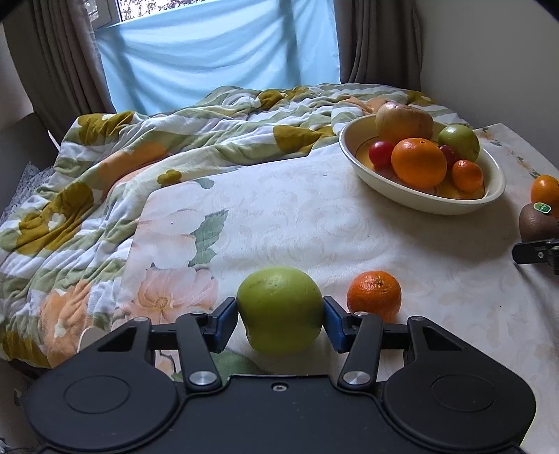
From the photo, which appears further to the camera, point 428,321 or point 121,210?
point 121,210

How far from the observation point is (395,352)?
139mm

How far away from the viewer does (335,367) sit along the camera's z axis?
0.464ft

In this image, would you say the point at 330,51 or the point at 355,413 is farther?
the point at 330,51

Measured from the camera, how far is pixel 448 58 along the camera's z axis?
76.9 centimetres

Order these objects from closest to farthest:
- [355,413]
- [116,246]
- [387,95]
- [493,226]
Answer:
[355,413], [493,226], [116,246], [387,95]

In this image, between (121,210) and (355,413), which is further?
(121,210)

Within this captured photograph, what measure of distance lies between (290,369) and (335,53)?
157.8cm

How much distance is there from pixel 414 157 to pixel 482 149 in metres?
0.132

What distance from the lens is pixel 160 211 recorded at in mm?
263

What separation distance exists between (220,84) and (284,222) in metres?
1.320

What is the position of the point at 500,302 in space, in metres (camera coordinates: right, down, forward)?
(0.172, 0.045, 0.145)

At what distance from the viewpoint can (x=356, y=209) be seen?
0.229m

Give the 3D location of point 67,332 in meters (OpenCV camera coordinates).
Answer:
(-0.440, 0.184, 0.380)

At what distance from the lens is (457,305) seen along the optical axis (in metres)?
0.153

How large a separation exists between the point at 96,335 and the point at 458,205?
291mm

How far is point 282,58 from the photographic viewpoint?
45.33 inches

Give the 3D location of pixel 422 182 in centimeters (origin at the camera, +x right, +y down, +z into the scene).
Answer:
(13.3, -5.7, 21.1)

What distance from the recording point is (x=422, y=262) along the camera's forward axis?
0.182 m

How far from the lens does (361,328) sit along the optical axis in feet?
0.295

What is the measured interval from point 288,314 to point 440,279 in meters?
0.127

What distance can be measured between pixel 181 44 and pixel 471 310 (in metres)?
1.515

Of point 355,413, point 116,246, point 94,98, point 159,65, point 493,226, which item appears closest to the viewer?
point 355,413
